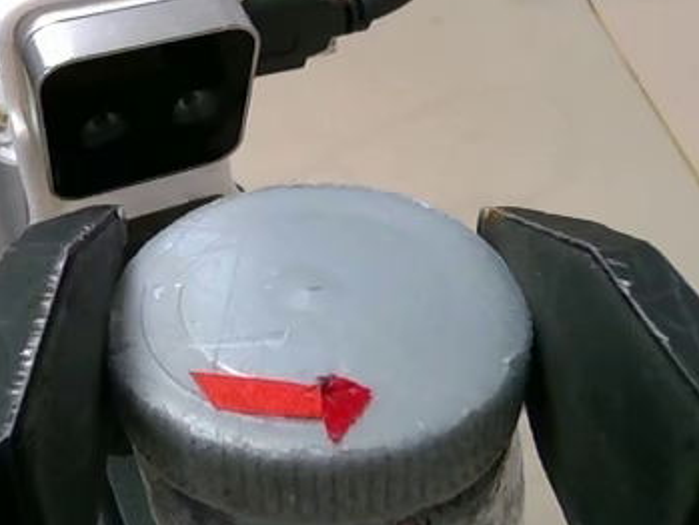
**Would you say the lid is wider than 0.1 metres? Yes or no?**
No.

**what is distance of the lid to the camera
Use a full sentence.**
Looking through the camera, the lid is about 0.081 metres away.

